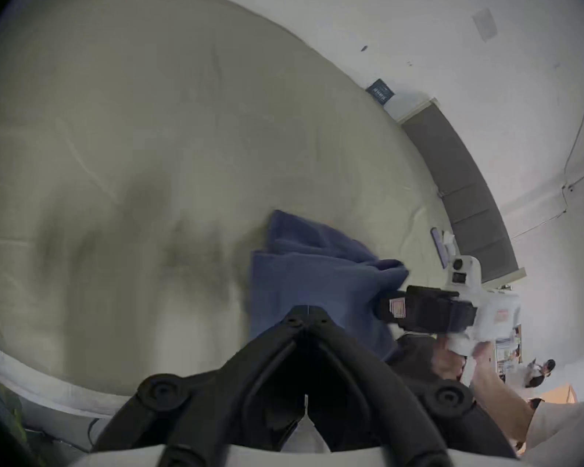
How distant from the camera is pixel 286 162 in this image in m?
0.285

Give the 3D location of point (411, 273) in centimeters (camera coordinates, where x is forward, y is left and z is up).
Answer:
(43.0, -27.5, -9.8)

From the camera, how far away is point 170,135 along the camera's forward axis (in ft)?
0.612

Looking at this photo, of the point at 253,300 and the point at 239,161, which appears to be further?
the point at 239,161

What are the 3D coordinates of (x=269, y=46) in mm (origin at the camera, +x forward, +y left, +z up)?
(431, 78, 526)

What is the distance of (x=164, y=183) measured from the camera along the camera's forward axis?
0.171m

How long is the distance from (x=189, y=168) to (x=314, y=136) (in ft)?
0.830

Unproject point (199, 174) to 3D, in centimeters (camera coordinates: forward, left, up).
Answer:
(19.6, 9.6, 5.9)

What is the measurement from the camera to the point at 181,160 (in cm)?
18.8

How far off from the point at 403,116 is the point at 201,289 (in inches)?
61.46

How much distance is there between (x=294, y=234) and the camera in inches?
9.34

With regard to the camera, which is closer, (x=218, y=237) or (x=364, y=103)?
(x=218, y=237)

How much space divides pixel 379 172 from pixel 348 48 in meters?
0.837

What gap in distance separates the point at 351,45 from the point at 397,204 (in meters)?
0.919

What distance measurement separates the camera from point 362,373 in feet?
0.187

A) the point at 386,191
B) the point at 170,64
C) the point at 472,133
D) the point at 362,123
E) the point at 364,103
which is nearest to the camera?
the point at 170,64

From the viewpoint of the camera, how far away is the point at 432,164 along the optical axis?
954 millimetres

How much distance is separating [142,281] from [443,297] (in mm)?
281

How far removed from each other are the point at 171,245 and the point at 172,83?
0.726ft

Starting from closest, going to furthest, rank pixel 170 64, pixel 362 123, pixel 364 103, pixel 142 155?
pixel 142 155
pixel 170 64
pixel 362 123
pixel 364 103

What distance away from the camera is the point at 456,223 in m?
0.820

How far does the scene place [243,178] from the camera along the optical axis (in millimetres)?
229

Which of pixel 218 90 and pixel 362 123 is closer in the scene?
pixel 218 90
